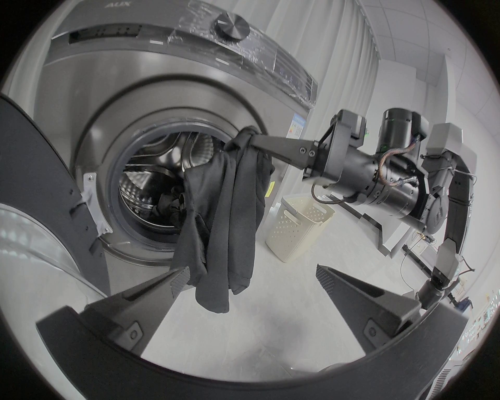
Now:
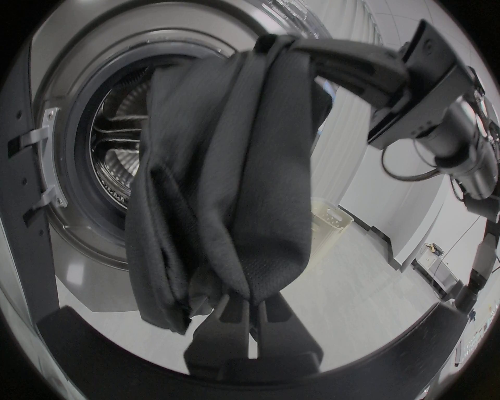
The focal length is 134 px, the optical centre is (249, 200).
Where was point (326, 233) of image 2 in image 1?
[307, 227]
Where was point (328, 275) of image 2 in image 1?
[315, 261]
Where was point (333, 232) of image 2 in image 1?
[313, 226]
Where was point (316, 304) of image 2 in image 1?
[303, 286]
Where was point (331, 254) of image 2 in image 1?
[320, 242]
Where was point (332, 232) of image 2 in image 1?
[312, 226]
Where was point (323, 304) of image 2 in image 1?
[310, 286]
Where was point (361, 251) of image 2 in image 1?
[350, 238]
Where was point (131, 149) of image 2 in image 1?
[140, 171]
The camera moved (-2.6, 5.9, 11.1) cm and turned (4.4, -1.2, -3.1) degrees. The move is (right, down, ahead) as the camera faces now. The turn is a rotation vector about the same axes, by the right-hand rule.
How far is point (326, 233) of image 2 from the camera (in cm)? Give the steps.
Match in image 1: (307, 227)
Lens distortion: too large to triangulate
Depth by eye ≈ 50.0 cm
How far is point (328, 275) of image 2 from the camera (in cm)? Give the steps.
Match in image 1: (315, 261)
Lens distortion: too large to triangulate
Depth by eye ≈ 71.0 cm
